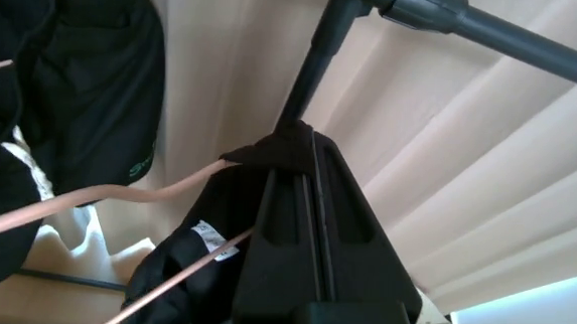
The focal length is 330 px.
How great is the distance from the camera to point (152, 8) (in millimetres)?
451

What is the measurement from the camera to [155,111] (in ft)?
1.894

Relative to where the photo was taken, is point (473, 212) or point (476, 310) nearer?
point (473, 212)

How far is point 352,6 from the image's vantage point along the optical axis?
228 millimetres

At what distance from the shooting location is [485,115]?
22.10 inches

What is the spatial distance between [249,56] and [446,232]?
2.274 ft

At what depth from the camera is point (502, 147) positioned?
60.8 cm

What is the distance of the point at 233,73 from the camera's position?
1.969 ft

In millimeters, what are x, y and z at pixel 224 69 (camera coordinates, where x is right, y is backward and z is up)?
(-116, -586, 166)

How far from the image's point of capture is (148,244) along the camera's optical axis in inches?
47.66

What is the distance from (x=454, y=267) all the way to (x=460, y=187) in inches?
17.17

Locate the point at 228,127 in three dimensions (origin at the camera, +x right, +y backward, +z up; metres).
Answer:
(-0.131, -0.708, 0.075)

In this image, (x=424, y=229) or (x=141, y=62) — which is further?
(x=424, y=229)

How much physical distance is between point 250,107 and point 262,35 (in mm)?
149

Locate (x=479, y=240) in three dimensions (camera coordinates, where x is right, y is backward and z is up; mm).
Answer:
(520, -893, -215)

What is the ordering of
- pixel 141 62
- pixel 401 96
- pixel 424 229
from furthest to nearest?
pixel 424 229, pixel 401 96, pixel 141 62

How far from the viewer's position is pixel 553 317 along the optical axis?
3.317 feet

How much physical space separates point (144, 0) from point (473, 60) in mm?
477

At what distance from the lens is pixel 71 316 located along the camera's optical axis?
3.371 ft

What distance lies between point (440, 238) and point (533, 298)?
48.0 cm

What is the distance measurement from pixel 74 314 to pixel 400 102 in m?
1.161

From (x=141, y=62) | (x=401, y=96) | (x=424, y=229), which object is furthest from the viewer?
(x=424, y=229)
